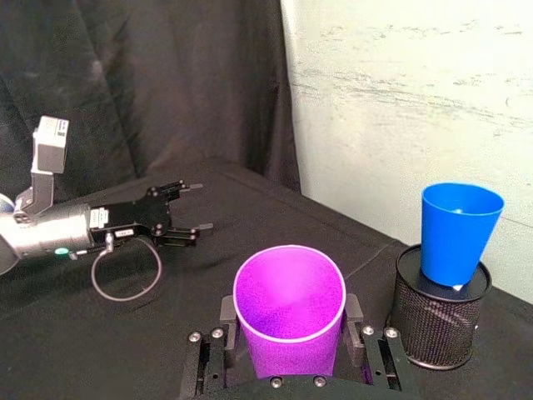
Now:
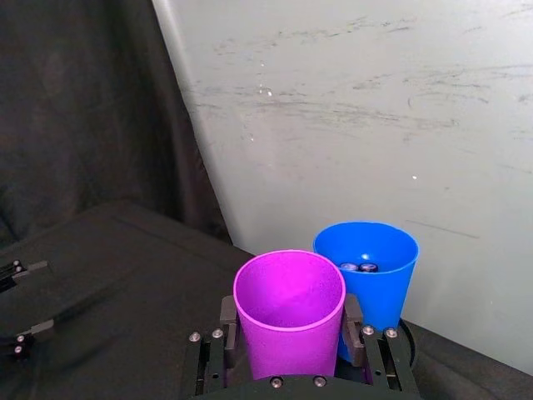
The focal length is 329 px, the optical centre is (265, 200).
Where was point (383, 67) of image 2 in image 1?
[488, 66]
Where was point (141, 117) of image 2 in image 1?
[247, 89]
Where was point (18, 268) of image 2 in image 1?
[183, 185]
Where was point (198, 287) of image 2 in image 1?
[298, 230]
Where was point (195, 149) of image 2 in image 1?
[286, 123]
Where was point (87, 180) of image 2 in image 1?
[197, 137]
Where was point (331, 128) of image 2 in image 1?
[422, 118]
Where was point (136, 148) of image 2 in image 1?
[238, 115]
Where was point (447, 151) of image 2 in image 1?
out of view
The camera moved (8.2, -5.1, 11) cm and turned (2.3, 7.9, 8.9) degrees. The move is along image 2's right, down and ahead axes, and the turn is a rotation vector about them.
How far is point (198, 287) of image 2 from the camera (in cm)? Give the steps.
Same point in image 1: (298, 230)
Lens distortion: small
Corrected for the turn = (298, 230) rotated by (-2.3, -7.9, -8.9) degrees = (258, 241)
Parallax in x = 258 - 198 = 60 px
Pixels from centre = 258 - 265 = -7 px
Depth = (focal length * move right - pixels from centre * move ahead) / parallax = (329 * 8.2 - (-7) * 11) / 60 = (2697.8 - (-77)) / 60 = 2774.8 / 60 = 46.2 cm
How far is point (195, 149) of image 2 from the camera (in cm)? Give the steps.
Same point in image 1: (286, 123)
Lens distortion: small
Corrected for the turn = (286, 123) rotated by (-2.3, -7.9, -8.9) degrees = (230, 138)
Parallax in x = 230 - 195 = 35 px
Pixels from centre = 230 - 265 = -35 px
Depth = (focal length * move right - pixels from centre * move ahead) / parallax = (329 * 8.2 - (-35) * 11) / 35 = (2697.8 - (-385)) / 35 = 3082.8 / 35 = 88.1 cm
